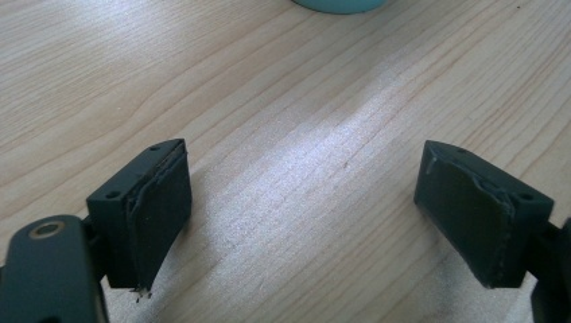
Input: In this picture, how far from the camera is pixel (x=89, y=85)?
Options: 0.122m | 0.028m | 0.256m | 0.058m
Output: 0.122m
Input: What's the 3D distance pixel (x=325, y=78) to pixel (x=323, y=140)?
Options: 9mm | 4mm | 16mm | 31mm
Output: 31mm
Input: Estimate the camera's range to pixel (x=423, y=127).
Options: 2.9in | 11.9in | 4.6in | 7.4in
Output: 4.6in
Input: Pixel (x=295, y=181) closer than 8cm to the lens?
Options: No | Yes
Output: No
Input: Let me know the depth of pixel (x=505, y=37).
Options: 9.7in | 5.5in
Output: 5.5in
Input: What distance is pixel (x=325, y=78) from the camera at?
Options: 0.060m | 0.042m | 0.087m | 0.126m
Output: 0.126m
